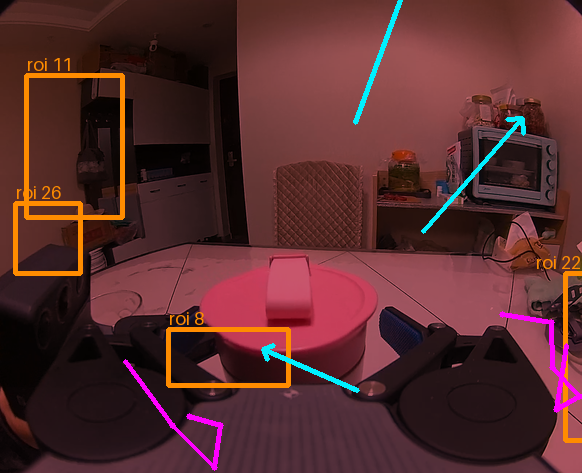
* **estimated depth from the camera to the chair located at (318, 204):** 123.6 cm
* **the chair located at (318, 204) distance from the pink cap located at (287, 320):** 115.4 cm
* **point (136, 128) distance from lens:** 196.3 cm
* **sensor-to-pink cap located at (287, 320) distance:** 11.0 cm
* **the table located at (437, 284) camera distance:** 42.2 cm
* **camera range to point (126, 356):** 7.7 cm
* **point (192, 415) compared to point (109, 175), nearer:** point (192, 415)
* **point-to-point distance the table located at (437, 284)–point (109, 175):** 262.4 cm
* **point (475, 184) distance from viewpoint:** 86.4 cm
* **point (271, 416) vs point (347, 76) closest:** point (271, 416)
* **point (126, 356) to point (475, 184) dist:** 113.7 cm
